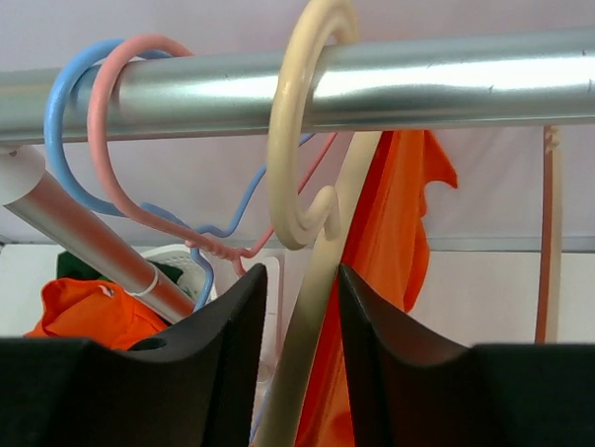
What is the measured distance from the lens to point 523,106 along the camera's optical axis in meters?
0.08

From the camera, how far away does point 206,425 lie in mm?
66

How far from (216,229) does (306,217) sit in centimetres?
54.4

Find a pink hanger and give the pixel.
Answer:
(103, 132)

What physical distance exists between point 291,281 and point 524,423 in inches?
23.53

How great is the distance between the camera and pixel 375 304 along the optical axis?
102 mm

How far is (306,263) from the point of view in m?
0.64

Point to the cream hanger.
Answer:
(287, 162)

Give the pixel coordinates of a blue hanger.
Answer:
[53, 132]

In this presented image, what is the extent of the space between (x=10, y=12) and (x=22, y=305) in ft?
1.86

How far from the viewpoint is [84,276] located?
1.889 feet

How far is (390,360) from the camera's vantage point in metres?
0.06

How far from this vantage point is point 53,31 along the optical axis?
36.0 centimetres

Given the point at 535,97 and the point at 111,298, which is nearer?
the point at 535,97

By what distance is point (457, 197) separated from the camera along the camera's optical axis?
515mm

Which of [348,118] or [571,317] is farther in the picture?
[571,317]

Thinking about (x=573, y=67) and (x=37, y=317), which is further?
(x=37, y=317)

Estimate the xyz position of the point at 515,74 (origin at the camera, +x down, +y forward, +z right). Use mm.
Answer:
(-30, 75, 43)

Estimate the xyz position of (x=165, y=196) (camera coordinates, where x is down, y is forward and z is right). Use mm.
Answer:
(-41, 589, -200)

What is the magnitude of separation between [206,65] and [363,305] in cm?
7.0
